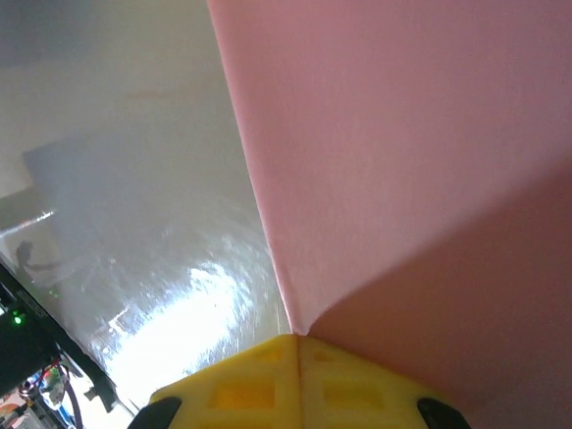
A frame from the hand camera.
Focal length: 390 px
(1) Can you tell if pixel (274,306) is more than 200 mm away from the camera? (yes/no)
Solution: no
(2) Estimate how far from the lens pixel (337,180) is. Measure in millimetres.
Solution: Somewhere near 62 mm.
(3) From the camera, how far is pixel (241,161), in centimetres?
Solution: 7.5 cm from the camera.
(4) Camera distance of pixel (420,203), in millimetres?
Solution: Roughly 55 mm from the viewpoint.
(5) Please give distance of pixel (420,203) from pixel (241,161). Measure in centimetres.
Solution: About 3.6 cm.
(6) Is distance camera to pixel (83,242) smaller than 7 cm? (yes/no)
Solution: no
